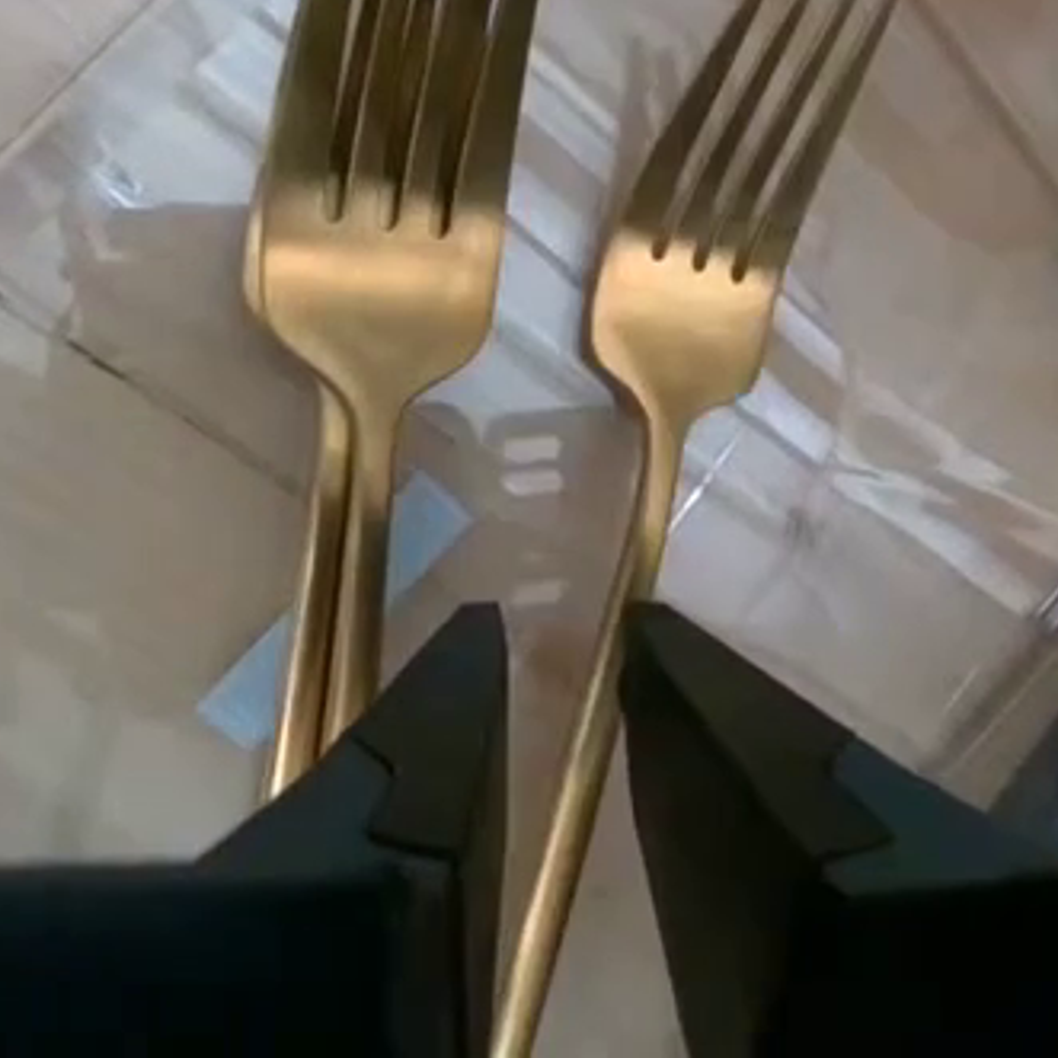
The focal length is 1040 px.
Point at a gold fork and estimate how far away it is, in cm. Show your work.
Pixel: (375, 241)
Edges: (270, 326), (469, 359)
Apparent size = sqrt((469 - 270)^2 + (359 - 326)^2) = 202 px
Actual size: about 2.2 cm
Distance = focal length * actual size / apparent size = 1040 * 2.2 / 202 = 11.3 cm
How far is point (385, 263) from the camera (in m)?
0.114
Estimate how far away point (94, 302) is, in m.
0.117
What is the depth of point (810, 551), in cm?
14.3
